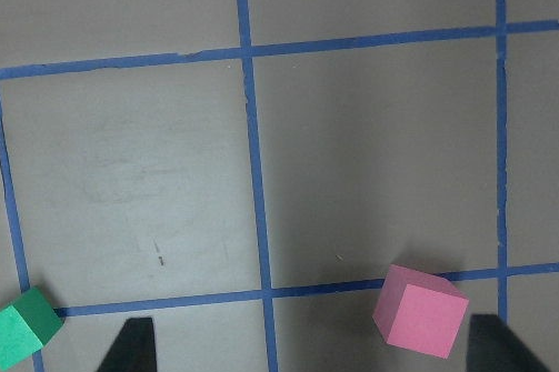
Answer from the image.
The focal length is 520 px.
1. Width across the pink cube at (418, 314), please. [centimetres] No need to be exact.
8
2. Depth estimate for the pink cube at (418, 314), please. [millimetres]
468
